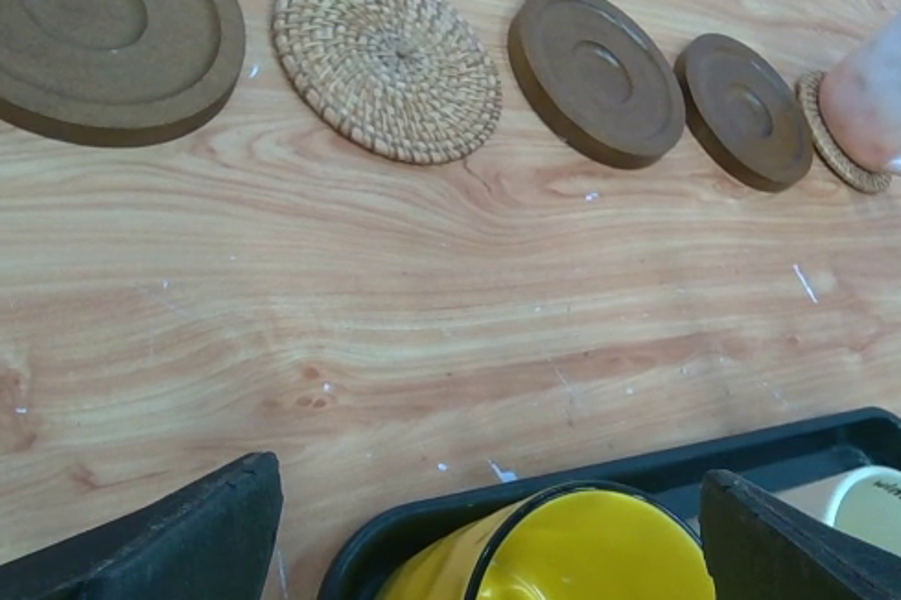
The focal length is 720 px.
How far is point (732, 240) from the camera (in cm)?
40.5
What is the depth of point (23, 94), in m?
0.229
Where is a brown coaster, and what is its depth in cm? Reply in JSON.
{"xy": [596, 78], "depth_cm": 38.1}
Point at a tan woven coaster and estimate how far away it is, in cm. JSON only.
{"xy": [374, 50], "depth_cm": 31.3}
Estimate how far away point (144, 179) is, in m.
0.248
